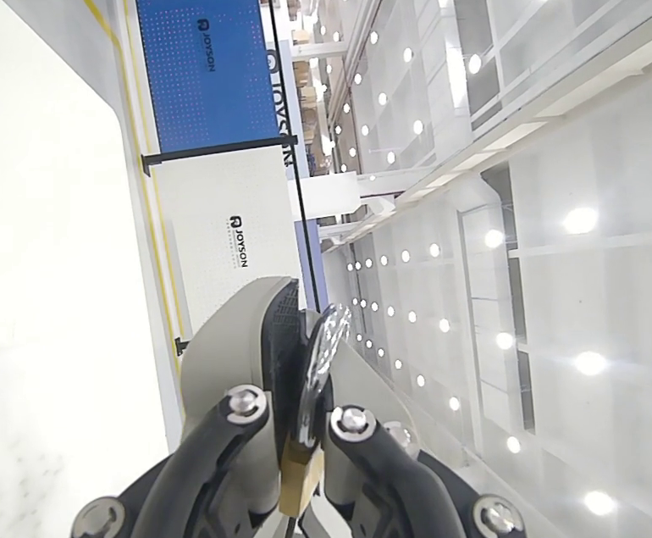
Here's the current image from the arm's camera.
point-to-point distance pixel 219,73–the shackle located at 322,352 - 3.30 m.
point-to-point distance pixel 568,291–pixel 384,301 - 3.77 m.
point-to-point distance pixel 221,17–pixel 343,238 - 5.65 m.
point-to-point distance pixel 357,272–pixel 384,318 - 1.11 m.
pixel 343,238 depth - 8.42 m.
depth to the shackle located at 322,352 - 0.11 m.
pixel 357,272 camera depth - 8.52 m.
